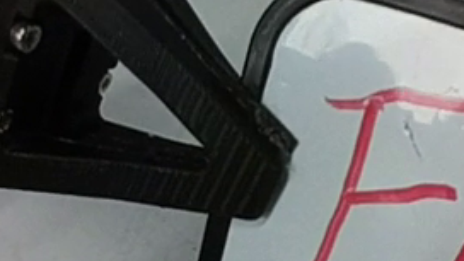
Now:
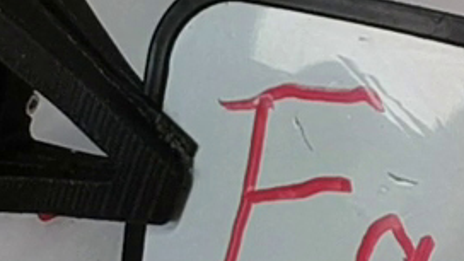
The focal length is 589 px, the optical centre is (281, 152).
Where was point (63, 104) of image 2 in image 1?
[160, 89]
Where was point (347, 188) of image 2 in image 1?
[452, 196]
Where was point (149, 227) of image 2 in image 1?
[235, 221]
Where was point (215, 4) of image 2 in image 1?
out of view
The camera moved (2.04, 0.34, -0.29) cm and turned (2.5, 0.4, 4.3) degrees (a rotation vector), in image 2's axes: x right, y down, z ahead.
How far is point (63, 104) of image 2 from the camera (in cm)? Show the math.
Same point in image 1: (160, 89)
Lens distortion: too large to triangulate
Estimated depth ≈ 12.1 cm
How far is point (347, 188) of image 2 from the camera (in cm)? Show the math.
Same point in image 1: (452, 196)
Lens distortion: too large to triangulate
Estimated depth ≈ 11.3 cm
